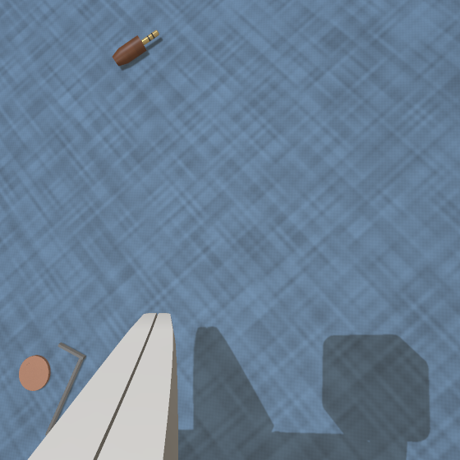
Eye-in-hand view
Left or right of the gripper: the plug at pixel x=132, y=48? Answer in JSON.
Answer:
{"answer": "left"}
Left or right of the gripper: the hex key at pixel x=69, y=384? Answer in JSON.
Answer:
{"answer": "left"}
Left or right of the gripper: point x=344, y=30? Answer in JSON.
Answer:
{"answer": "right"}
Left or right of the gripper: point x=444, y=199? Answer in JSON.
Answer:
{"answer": "right"}
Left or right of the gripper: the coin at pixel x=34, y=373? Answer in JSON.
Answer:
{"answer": "left"}
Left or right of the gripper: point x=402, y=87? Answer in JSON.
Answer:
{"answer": "right"}
